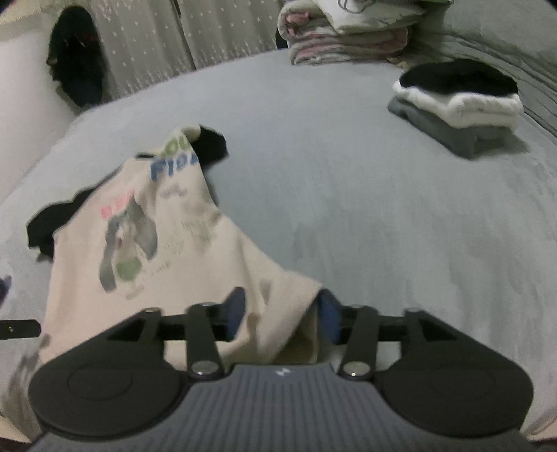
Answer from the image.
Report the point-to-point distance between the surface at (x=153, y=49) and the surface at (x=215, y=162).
Approximately 232.9 centimeters
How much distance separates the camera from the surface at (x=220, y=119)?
Approximately 48.8 centimeters
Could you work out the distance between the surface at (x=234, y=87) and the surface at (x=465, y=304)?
Approximately 76.9 centimeters
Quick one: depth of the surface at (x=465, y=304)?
Approximately 15.3 centimeters
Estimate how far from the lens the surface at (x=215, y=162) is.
Approximately 35.6 centimeters
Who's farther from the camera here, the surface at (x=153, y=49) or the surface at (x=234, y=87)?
The surface at (x=153, y=49)
